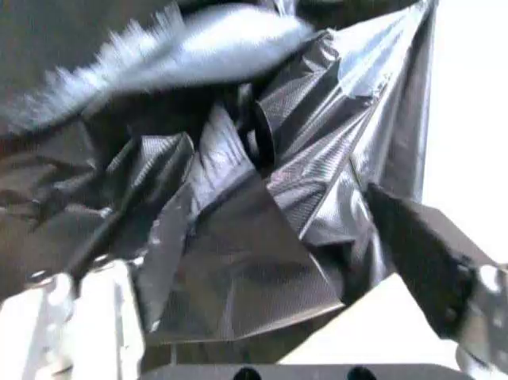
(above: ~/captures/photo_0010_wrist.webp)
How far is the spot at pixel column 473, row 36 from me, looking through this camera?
22.6 cm
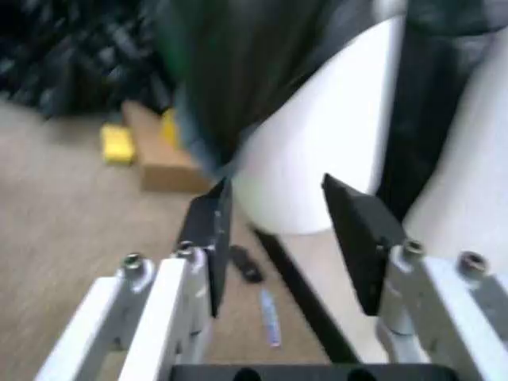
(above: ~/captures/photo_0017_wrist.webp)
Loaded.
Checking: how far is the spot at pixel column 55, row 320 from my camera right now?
36.0 cm
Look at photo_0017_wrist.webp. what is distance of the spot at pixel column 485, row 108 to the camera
34.3 cm
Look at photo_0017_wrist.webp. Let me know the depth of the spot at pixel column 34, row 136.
60.6 cm
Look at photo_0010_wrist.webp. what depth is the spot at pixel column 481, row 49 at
22.7 cm
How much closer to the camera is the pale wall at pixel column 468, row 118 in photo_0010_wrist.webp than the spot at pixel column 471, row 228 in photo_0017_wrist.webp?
12.1 cm
